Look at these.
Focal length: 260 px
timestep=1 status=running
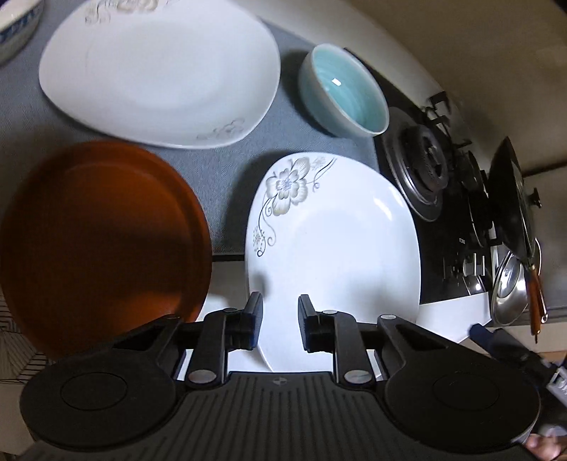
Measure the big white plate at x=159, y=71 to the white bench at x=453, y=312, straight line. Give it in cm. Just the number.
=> 58.5
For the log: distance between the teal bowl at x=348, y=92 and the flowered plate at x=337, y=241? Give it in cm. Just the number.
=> 19.6
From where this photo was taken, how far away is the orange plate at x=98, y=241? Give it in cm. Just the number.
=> 13.5
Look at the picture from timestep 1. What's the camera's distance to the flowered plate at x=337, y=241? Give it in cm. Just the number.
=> 24.9
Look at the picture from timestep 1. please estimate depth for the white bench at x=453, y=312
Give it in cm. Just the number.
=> 43.2
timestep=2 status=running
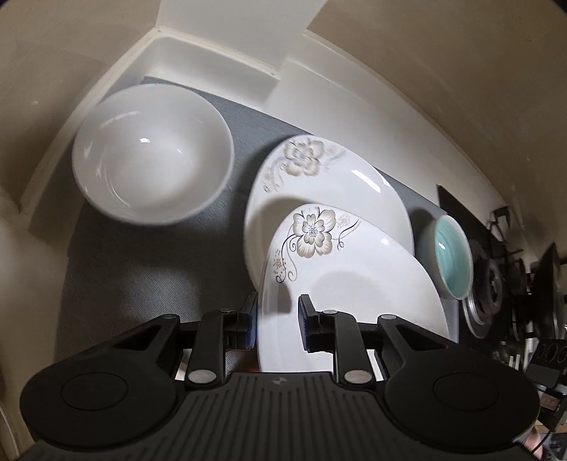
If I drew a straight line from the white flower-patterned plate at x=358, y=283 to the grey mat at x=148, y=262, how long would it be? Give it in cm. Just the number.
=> 16.6
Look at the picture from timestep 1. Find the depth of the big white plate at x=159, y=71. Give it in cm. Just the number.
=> 16.8
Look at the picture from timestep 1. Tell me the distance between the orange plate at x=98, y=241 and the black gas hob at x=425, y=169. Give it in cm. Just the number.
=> 40.4
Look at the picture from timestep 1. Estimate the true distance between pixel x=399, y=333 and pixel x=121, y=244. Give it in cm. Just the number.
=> 15.6
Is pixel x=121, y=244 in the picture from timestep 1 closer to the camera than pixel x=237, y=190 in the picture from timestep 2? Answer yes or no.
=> Yes
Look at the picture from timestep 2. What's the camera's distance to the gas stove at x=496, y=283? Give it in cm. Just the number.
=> 40.9
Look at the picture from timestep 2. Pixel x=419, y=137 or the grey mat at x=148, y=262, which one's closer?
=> grey mat at x=148, y=262
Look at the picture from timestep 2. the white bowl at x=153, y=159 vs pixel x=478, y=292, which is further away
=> pixel x=478, y=292
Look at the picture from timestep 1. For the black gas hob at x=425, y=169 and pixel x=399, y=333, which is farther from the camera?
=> black gas hob at x=425, y=169
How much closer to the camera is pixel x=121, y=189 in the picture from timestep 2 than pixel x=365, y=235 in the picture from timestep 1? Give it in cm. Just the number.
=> 9.2
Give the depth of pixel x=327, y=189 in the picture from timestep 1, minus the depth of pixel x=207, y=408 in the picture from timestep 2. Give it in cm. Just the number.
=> 18.9
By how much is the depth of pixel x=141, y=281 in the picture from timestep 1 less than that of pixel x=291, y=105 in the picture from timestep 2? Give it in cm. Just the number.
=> 16.6
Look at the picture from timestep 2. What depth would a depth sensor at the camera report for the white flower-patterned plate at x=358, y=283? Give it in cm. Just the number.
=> 20.3
